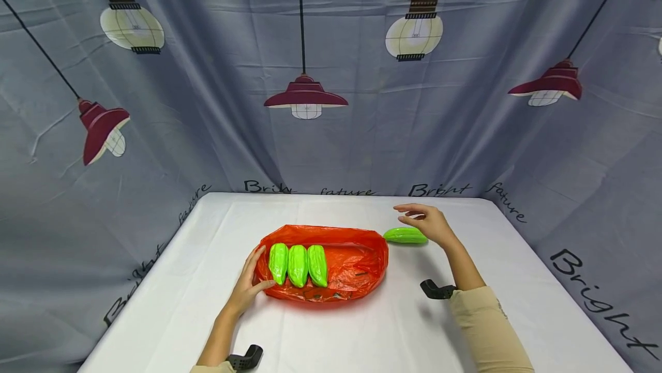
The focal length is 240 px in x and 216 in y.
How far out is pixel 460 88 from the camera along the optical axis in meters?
0.600

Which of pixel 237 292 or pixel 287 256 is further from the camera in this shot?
pixel 287 256

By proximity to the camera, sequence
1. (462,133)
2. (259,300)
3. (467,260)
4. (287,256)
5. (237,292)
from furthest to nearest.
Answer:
(462,133) > (287,256) > (259,300) > (237,292) > (467,260)

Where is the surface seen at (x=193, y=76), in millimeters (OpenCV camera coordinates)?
(-297, -276, 549)

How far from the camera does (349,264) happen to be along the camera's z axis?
2.032 ft

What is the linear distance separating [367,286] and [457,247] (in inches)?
7.84

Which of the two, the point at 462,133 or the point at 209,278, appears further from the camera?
the point at 462,133

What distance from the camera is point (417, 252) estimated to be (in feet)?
2.141

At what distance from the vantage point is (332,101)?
0.602m

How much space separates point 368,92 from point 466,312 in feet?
1.769

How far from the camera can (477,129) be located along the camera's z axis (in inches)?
26.66

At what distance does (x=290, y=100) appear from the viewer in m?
0.593

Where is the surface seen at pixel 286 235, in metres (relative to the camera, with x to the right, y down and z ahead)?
(-0.100, 0.139, 0.627)

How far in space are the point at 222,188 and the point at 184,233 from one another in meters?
0.206

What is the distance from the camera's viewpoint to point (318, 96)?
0.590m

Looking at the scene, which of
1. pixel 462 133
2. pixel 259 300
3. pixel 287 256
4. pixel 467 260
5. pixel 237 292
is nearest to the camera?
pixel 467 260

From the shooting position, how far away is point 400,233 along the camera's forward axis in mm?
653

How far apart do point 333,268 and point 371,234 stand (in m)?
0.133

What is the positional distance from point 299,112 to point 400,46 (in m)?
0.278

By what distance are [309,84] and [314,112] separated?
0.075m

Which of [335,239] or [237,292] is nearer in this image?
[237,292]

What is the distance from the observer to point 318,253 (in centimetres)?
59.6

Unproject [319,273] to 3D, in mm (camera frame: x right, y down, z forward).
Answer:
(-13, 216, 549)
